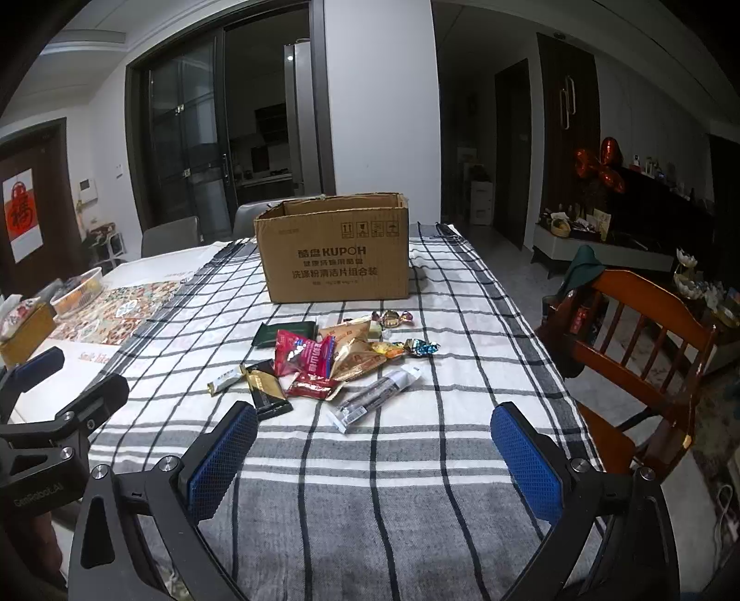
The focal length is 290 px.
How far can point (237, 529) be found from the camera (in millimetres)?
167

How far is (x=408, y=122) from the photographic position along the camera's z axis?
1.26 m

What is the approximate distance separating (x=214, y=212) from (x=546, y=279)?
2.63 metres

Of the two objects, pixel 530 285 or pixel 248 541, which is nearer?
pixel 248 541

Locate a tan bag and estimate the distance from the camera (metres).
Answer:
[356,349], 0.312 metres

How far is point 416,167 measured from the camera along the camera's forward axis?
1.40 metres

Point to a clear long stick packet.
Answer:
(377,398)

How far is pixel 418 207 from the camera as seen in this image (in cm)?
153.8

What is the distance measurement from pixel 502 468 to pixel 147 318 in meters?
0.66

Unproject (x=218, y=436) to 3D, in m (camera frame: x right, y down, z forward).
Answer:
(-0.050, 0.038, 0.077)

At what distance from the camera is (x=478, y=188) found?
315.5cm

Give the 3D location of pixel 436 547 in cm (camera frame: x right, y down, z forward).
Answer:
(4.6, 17.0, 15.8)

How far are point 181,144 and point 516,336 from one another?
2.19 m

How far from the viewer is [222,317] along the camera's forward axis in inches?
17.61

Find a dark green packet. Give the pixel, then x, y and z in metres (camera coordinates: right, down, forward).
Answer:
(268, 334), at (-0.150, 0.022, 0.384)

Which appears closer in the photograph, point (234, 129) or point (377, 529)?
point (377, 529)

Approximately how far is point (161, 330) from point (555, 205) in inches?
111.32

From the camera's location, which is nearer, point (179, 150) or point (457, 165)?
point (179, 150)

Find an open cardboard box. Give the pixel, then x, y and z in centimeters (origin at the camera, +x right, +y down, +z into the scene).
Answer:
(336, 250), at (-5.7, -10.1, 41.2)

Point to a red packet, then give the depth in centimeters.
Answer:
[303,354], 31.1 centimeters

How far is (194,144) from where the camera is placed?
4.485 feet

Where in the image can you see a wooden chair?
(638, 333)

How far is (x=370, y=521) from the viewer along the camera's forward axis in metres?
0.18
